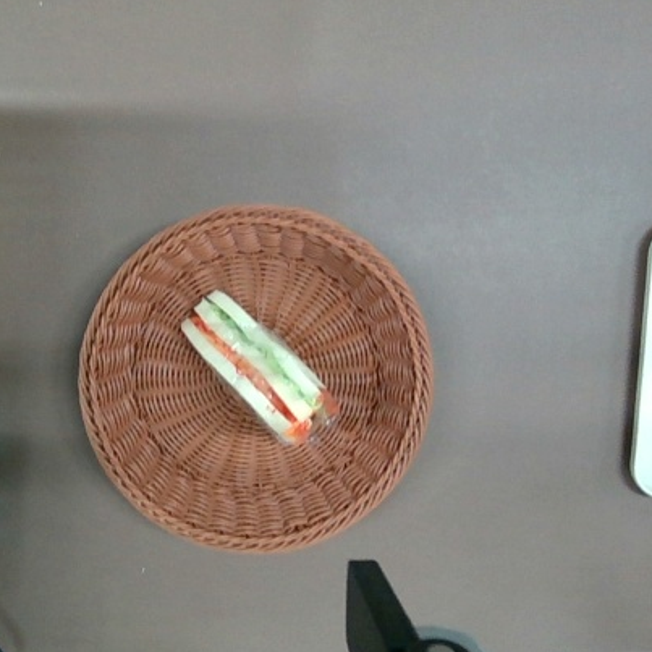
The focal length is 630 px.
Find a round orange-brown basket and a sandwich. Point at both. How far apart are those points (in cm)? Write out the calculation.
Round orange-brown basket: pixel (156, 439), depth ≈ 56.8 cm
Sandwich: pixel (256, 364), depth ≈ 50.5 cm
Gap in the image plane ≈ 11.3 cm
Depth gap = 56.8 - 50.5 = 6.3 cm
Distance = √(gap in the image plane² + depth gap²) = √(11.3² + 6.3²) = 12.9 cm
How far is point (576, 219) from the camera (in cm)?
55.9
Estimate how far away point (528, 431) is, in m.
0.585
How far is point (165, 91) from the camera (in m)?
0.530
